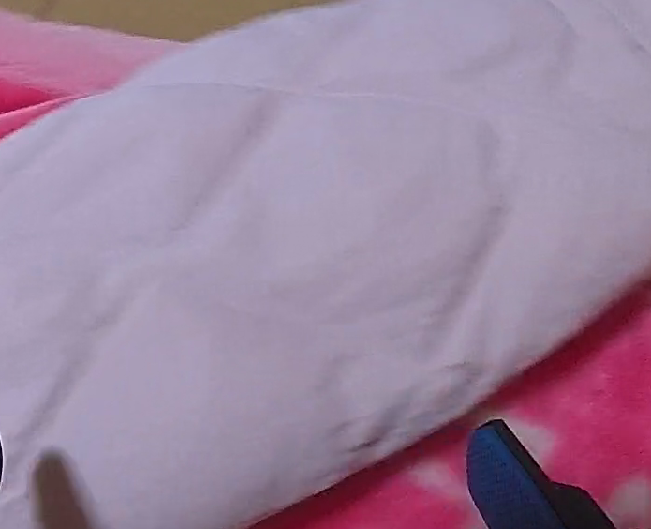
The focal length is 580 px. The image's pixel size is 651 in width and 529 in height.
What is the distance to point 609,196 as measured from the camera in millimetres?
121

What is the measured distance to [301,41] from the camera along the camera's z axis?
0.167 meters

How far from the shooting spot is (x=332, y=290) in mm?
121

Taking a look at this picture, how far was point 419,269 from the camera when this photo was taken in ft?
0.395

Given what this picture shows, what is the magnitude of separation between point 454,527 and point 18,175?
0.504 ft

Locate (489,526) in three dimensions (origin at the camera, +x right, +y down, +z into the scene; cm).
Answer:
(3.3, 5.0, 10.1)

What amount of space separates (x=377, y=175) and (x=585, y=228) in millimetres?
50

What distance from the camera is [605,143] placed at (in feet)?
0.421

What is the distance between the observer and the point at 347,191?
0.425 ft

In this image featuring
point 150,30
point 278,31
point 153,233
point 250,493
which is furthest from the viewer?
point 150,30

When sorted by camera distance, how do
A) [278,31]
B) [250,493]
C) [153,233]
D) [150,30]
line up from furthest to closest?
[150,30], [278,31], [153,233], [250,493]

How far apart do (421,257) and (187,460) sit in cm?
6.4

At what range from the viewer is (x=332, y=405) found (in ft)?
0.368

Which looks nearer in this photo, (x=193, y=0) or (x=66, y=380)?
(x=66, y=380)

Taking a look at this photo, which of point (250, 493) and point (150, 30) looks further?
point (150, 30)

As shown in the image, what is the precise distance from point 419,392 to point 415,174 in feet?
0.158

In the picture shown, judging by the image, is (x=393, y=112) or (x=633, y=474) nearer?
(x=633, y=474)

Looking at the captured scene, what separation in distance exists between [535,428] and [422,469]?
0.094 feet

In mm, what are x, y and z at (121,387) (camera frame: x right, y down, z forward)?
(-42, 26, 112)

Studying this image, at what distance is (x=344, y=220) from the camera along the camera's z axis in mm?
126

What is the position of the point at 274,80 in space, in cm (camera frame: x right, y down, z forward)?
(-1.3, -5.2, 15.8)

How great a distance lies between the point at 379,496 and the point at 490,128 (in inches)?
3.58

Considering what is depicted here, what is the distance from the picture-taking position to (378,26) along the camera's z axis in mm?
167
